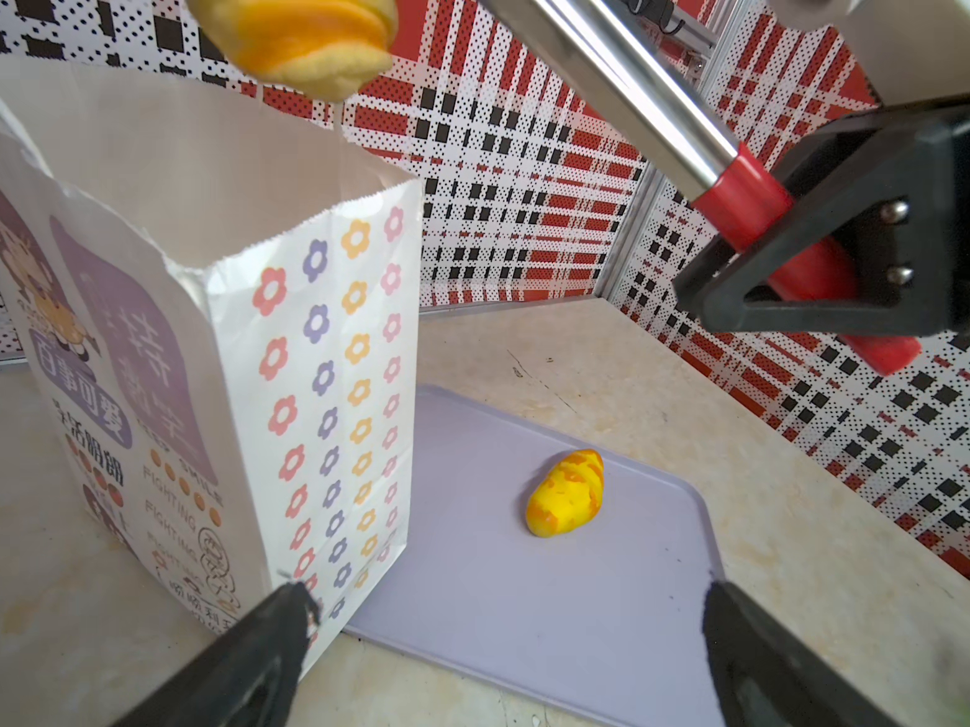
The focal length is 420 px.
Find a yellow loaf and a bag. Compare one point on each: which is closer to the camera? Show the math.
Yellow loaf: pixel (569, 495), depth ≈ 41.0 cm
Bag: pixel (188, 280), depth ≈ 10.3 cm
Compare the depths: 10.3 < 41.0
Closer: bag
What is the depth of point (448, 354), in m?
0.60
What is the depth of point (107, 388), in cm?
18.7
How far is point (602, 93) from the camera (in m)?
0.13
